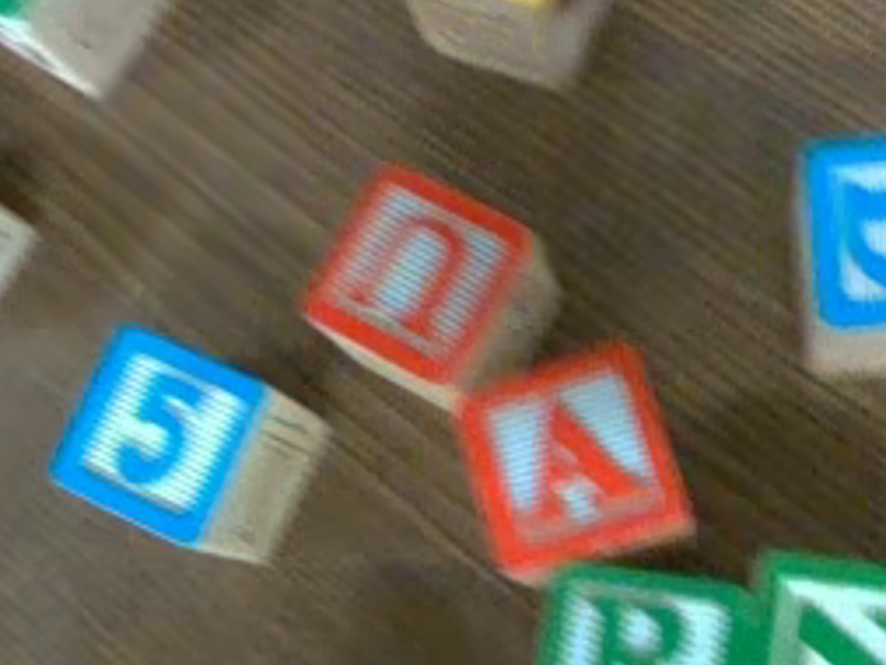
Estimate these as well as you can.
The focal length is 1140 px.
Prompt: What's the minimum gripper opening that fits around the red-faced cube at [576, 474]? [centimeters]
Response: 3.0

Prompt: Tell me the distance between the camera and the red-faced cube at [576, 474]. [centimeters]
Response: 17.5

